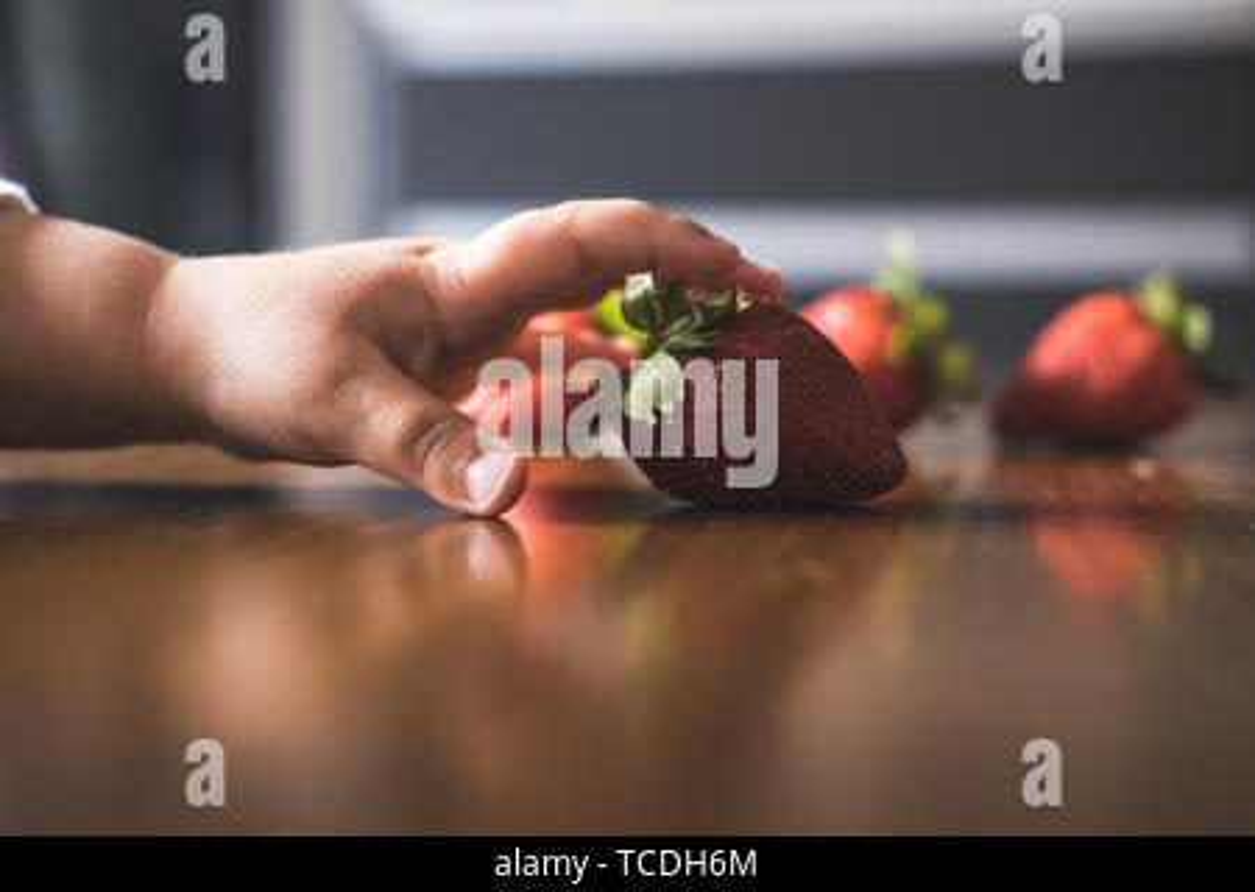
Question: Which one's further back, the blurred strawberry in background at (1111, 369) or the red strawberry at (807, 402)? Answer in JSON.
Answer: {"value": "blurred strawberry in background"}

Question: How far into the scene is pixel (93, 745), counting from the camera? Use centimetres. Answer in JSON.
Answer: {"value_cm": 16.0}

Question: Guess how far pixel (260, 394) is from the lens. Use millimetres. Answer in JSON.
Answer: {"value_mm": 252}

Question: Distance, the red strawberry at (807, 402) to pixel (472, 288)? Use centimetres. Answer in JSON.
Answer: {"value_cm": 4.6}

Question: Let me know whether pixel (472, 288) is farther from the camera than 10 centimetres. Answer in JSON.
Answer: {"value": true}

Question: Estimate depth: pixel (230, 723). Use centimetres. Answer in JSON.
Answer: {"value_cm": 16.4}

